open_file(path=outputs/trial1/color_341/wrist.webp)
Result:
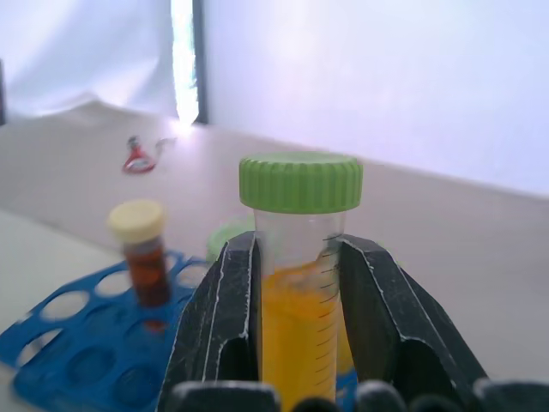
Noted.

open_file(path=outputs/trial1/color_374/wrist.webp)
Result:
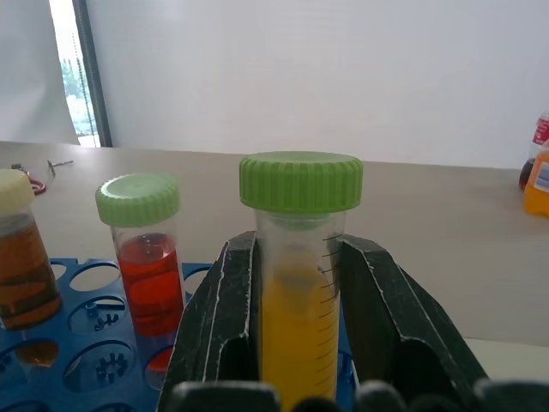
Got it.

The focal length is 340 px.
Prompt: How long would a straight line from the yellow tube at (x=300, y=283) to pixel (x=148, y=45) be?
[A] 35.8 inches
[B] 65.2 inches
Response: [A]

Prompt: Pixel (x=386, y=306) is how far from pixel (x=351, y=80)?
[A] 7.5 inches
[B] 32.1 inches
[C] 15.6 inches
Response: [B]

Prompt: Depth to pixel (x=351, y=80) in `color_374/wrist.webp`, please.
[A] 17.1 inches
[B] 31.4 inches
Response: [B]

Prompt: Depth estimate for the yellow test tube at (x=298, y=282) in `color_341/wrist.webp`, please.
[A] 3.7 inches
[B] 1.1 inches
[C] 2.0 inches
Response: [A]

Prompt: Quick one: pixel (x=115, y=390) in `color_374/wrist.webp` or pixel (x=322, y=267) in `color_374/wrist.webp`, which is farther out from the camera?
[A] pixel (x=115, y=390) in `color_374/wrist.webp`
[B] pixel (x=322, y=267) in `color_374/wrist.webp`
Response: [A]

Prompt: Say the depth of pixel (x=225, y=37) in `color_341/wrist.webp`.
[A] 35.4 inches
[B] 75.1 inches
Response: [A]

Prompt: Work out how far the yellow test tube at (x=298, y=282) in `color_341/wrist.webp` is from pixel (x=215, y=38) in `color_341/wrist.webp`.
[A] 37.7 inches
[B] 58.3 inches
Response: [A]

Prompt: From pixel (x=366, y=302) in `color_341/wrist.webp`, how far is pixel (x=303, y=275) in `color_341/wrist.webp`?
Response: 0.9 inches

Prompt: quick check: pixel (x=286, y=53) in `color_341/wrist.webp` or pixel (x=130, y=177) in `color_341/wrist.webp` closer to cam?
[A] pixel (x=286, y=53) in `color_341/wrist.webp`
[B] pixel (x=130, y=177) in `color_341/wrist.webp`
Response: [B]

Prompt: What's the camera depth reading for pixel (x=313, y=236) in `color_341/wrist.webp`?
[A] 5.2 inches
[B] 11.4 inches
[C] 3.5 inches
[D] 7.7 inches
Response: [C]

